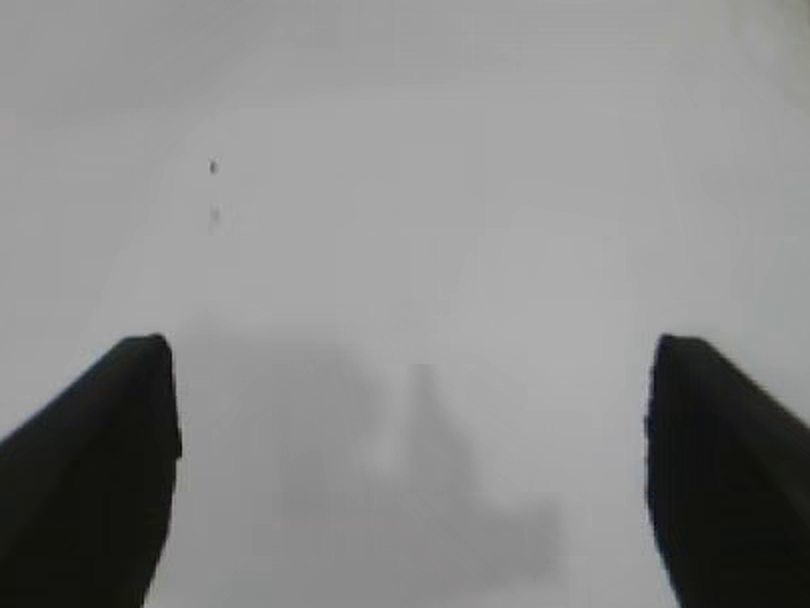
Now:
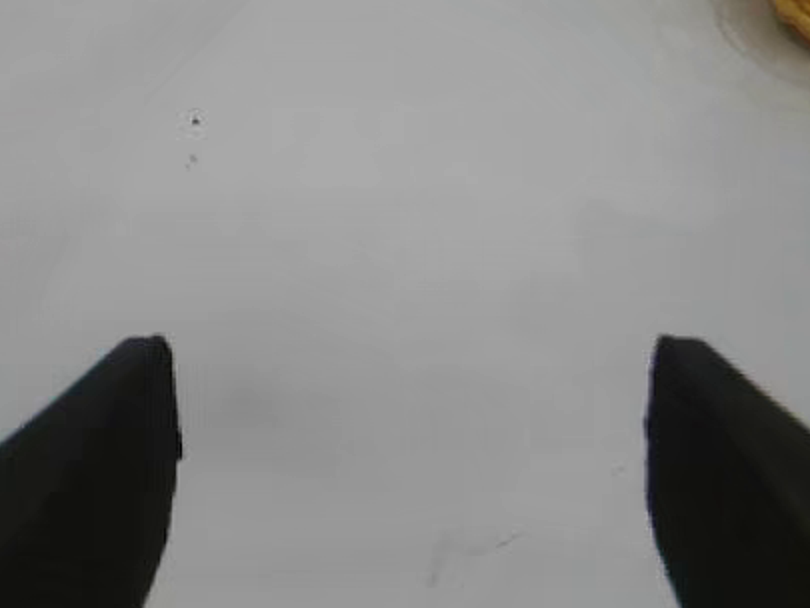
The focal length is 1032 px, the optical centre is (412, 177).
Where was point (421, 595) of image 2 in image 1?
[453, 520]
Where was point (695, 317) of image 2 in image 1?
[757, 222]
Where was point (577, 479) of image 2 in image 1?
[617, 403]
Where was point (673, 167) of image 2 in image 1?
[749, 33]
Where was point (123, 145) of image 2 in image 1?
out of view
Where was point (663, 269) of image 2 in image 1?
[727, 163]
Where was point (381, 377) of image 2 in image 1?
[413, 285]
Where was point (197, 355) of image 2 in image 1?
[216, 256]
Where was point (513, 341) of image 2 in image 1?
[556, 246]
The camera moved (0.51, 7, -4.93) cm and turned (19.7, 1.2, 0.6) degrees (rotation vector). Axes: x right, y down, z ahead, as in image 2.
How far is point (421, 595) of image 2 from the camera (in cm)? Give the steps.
Same point in image 1: (453, 520)
Lens distortion: small
With the camera's turn undone = (453, 520) rotated by (-19.7, -1.2, -0.6) degrees = (444, 985)
Disparity in y = 985 - 595 = 390 px
Pixels from centre = 985 - 177 = 808 px
Depth = (focal length * move down - pixels from centre * move ahead) / disparity = (1032 * 7 - 808 * (-4.93)) / 390 = (7224 - (-3983.44)) / 390 = 11207.44 / 390 = 28.7 cm
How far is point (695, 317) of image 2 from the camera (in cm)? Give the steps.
Same point in image 1: (757, 222)
Lens distortion: small
With the camera's turn undone = (757, 222) rotated by (-19.7, -1.2, -0.6) degrees = (761, 592)
Disparity in y = 592 - 317 = 275 px
Pixels from centre = 592 - 177 = 415 px
Depth = (focal length * move down - pixels from centre * move ahead) / disparity = (1032 * 7 - 415 * (-4.93)) / 275 = (7224 - (-2045.95)) / 275 = 9269.95 / 275 = 33.7 cm
